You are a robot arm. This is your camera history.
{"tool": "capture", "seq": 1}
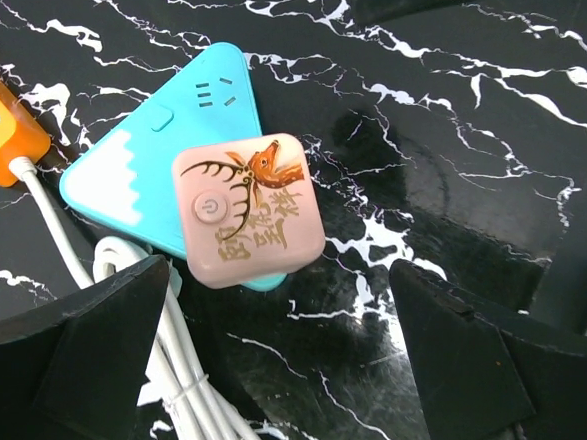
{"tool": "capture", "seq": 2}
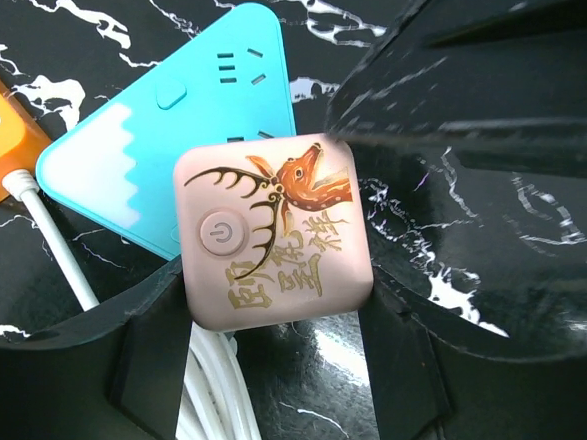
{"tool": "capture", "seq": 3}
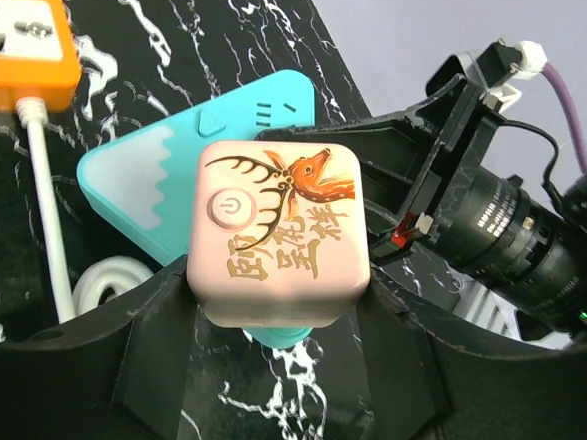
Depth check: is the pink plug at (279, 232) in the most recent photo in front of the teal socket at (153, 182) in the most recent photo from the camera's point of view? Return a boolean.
True

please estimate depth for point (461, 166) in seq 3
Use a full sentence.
The camera depth at point (461, 166) in seq 3 is 196 mm.

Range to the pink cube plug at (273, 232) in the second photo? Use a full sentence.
The distance from the camera to the pink cube plug at (273, 232) in the second photo is 116 mm.

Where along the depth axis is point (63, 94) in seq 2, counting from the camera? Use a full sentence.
The distance from the camera to point (63, 94) in seq 2 is 221 mm.

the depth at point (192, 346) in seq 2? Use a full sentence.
Seen from the camera, point (192, 346) in seq 2 lies at a depth of 166 mm.

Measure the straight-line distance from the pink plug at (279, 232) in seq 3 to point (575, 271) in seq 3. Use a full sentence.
The direct distance between the pink plug at (279, 232) in seq 3 and point (575, 271) in seq 3 works out to 178 mm.

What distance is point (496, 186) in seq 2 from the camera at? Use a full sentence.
The distance between the lens and point (496, 186) in seq 2 is 245 mm.

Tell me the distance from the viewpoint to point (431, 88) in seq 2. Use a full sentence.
The distance from the camera to point (431, 88) in seq 2 comes out to 91 mm.

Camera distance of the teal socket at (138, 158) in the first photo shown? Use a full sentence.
Looking through the camera, the teal socket at (138, 158) in the first photo shown is about 216 mm away.

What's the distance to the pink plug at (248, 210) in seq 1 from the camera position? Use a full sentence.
The pink plug at (248, 210) in seq 1 is at a depth of 156 mm.

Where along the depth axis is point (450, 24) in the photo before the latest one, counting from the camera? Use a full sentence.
Along the camera's viewing axis, point (450, 24) in the photo before the latest one is 88 mm out.

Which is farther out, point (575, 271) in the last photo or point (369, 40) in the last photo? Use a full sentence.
Of point (575, 271) in the last photo and point (369, 40) in the last photo, the one farther from the camera is point (369, 40) in the last photo.

